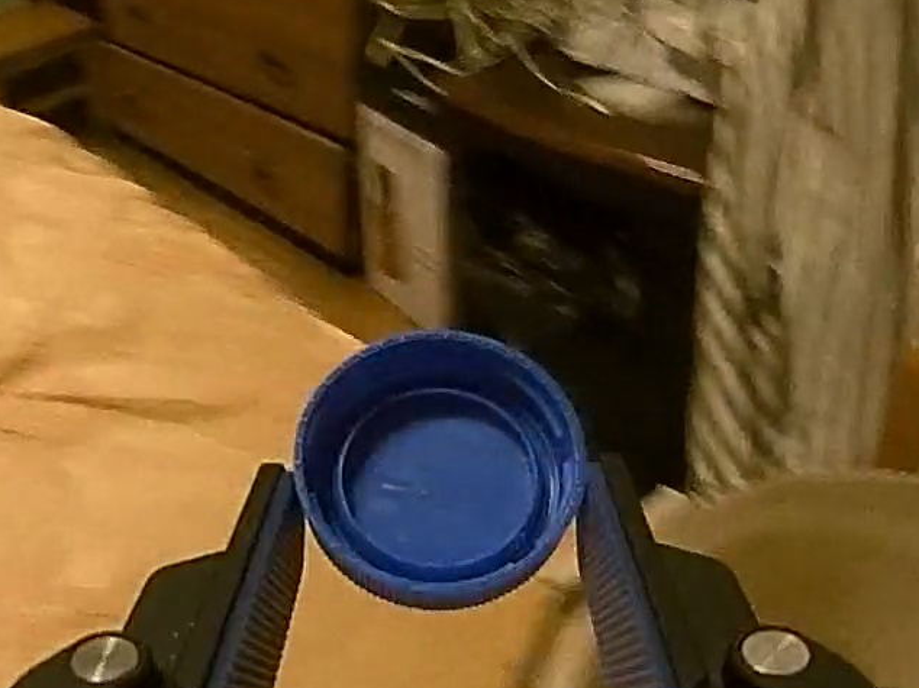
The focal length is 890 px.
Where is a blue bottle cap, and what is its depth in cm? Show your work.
Position in the image: (438, 446)
Endpoints: (440, 330), (440, 607)
Size in pixels = 607 − 330 = 277 px
True size ≈ 3.8 cm
Distance = focal length × true size ÷ size in pixels = 890 × 3.8 ÷ 277 = 12.2 cm
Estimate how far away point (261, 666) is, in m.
0.088
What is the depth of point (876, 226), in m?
0.673
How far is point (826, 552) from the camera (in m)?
0.334
